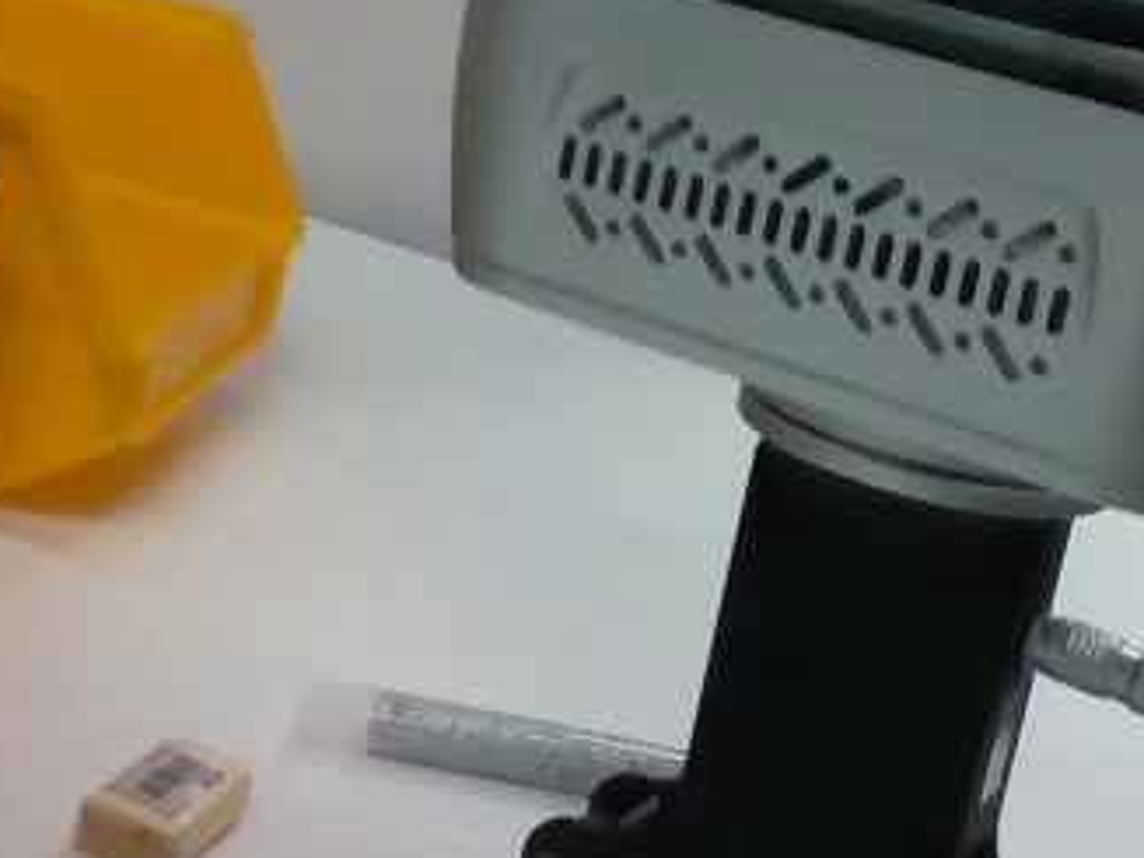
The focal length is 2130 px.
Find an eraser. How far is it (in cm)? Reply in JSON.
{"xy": [169, 803], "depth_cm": 43.5}
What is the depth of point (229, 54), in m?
0.654
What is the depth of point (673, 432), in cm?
75.8
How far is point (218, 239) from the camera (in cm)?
65.6
